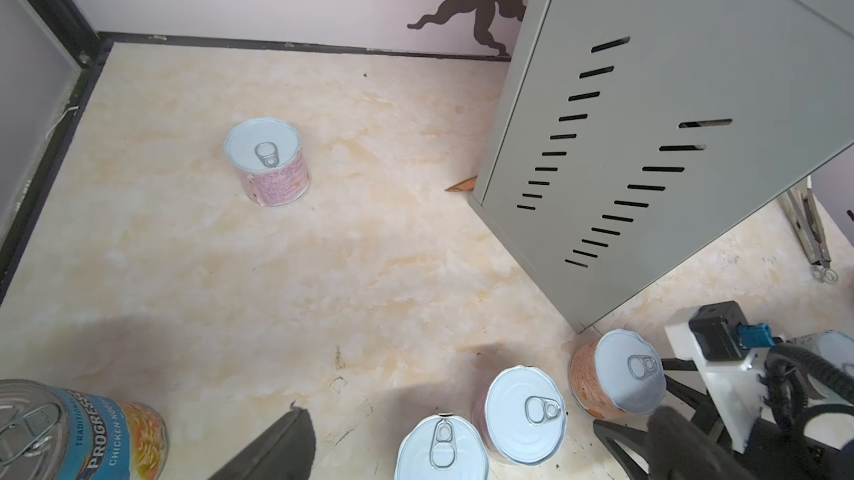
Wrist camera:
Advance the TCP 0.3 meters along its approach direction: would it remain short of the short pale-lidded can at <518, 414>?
No
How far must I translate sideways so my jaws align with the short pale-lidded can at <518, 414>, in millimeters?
Right: 39 millimeters
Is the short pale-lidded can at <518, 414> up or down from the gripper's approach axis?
Down
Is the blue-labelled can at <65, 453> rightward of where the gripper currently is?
No
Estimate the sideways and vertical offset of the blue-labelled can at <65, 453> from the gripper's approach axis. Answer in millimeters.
Left: 236 millimeters, then down: 113 millimeters
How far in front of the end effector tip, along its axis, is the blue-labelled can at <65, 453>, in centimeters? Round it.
7 centimeters
